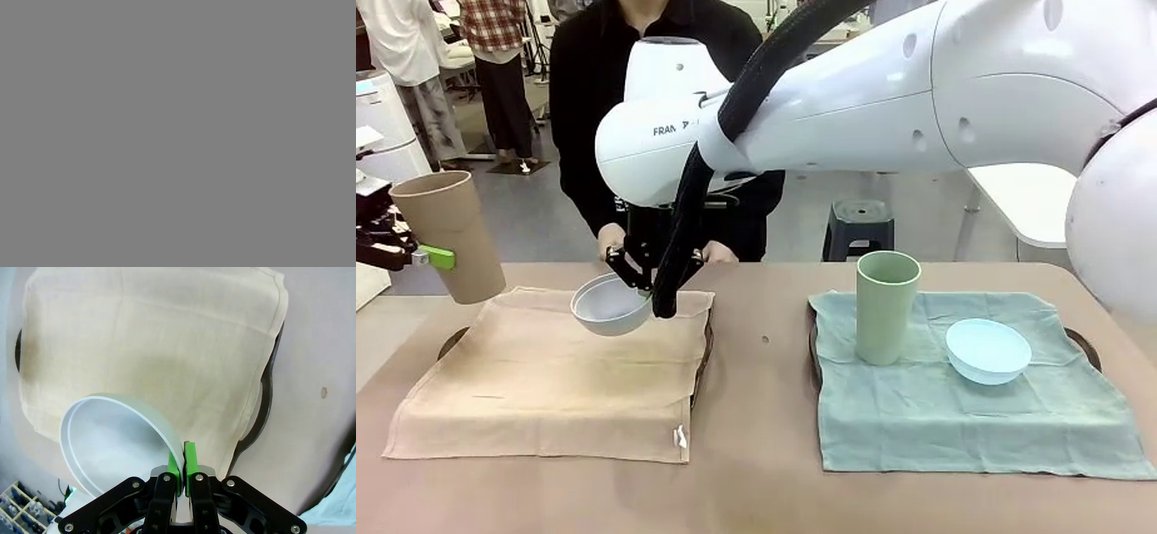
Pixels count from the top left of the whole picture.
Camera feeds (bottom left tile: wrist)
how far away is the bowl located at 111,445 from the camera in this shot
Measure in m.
I'd say 0.180 m.

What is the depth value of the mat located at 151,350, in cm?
Approximately 25.4 cm.

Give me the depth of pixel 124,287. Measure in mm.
Somewhere near 232 mm.

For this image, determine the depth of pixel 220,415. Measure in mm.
Its depth is about 263 mm.

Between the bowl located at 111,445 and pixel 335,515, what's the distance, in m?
Roughly 0.417 m in a straight line.

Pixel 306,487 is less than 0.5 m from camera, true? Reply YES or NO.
YES

